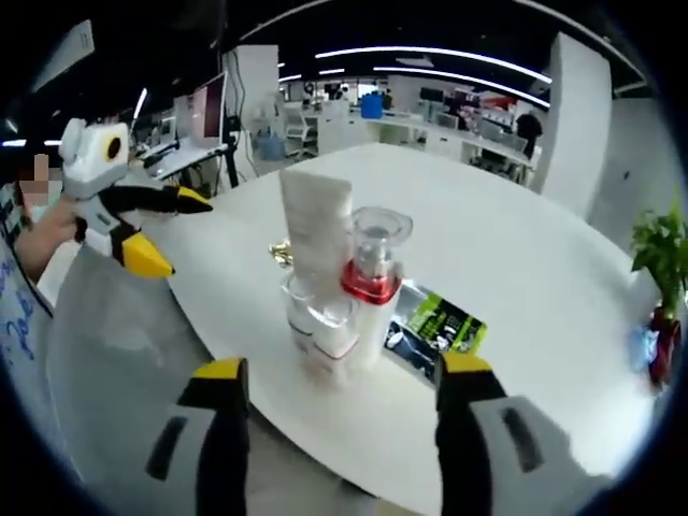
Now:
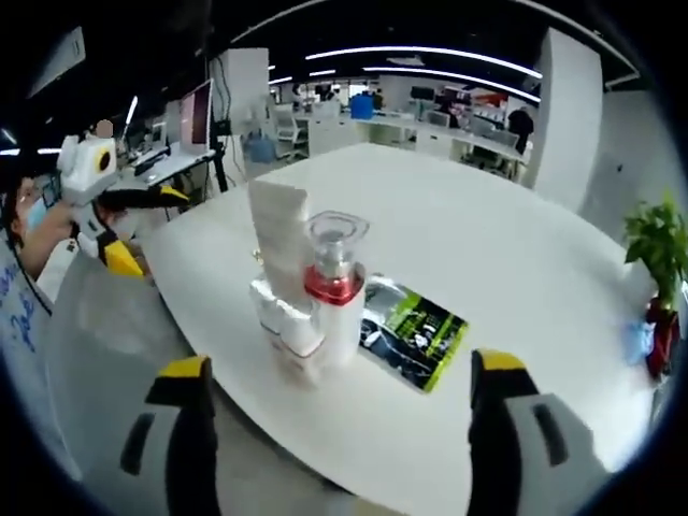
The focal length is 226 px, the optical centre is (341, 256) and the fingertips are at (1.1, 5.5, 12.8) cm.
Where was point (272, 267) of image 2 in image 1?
[303, 264]
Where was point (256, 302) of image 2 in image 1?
[286, 301]
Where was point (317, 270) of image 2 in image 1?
[358, 268]
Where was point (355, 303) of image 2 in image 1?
[391, 303]
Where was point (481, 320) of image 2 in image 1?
[496, 322]
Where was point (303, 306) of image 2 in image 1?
[340, 305]
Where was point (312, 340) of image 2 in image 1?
[346, 340]
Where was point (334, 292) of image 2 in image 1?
[375, 291]
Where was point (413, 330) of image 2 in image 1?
[435, 332]
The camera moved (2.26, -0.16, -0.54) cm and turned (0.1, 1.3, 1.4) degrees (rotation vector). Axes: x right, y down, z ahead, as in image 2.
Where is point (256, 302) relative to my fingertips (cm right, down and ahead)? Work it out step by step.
Same point in image 1: (286, 301)
Lens distortion: too large to triangulate
Depth ≈ 16.3 cm
Right of the camera ≈ -6.6 cm
Down from the camera ≈ 3.6 cm
Offset = (right, down, depth) - fingertips = (-6.6, 3.6, 16.3) - (1.1, 5.5, 12.8) = (-7.7, -1.9, 3.5) cm
If I closed now, would that point be between the fingertips? no
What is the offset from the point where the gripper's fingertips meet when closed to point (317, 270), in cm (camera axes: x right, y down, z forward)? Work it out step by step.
Same point in image 1: (358, 268)
Lens distortion: small
Corrected for the turn = (358, 268) rotated by (-0.1, -1.3, -1.4) degrees = (353, 268)
Parallax in x = 353 - 317 = 36 px
Pixels from centre = 353 - 341 = 12 px
Depth = (focal length · move right - pixels from centre · move ahead) / parallax = (226 · 2.26 - 12 · (-0.54)) / 36 = (510.76 - (-6.48)) / 36 = 517.24 / 36 = 14.4 cm
Right of the camera = (x - centre x) · depth / focal length = (317 - 341) · 14.4 / 226 = -1.5 cm
Down from the camera = (y - centre y) · depth / focal length = (270 - 256) · 14.4 / 226 = 0.9 cm
Offset = (right, down, depth) - fingertips = (-1.5, 0.9, 14.4) - (1.1, 5.5, 12.8) = (-2.6, -4.6, 1.6) cm
If I closed now, would that point be between the fingertips? no
